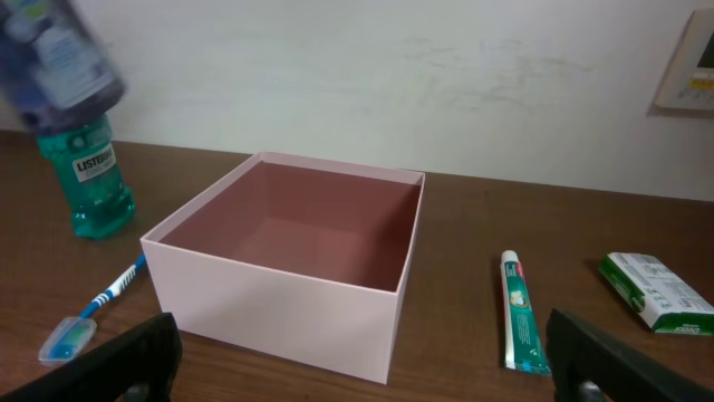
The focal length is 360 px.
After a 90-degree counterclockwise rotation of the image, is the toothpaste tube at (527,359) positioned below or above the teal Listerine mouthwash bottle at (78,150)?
above
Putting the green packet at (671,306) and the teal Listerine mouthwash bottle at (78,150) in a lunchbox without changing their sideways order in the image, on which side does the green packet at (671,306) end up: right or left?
right
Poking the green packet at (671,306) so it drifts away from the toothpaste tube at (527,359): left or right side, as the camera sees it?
left
